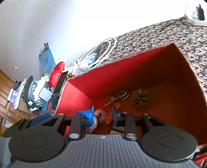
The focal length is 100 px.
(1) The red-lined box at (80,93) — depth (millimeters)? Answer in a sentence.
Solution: In camera coordinates, the red-lined box at (80,93) has a depth of 297 millimeters.
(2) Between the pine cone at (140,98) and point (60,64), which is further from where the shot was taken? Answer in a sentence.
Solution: Comparing how far point (60,64) and the pine cone at (140,98) are from the camera, the farther is point (60,64).
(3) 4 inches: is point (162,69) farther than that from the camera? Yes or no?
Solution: yes
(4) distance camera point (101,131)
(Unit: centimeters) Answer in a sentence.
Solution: From the viewpoint of this photo, point (101,131) is 24.5 centimeters away.
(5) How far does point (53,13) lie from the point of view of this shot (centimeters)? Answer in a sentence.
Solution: Looking through the camera, point (53,13) is about 43.6 centimeters away.
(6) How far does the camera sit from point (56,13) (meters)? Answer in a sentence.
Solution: The depth of point (56,13) is 0.432 meters.
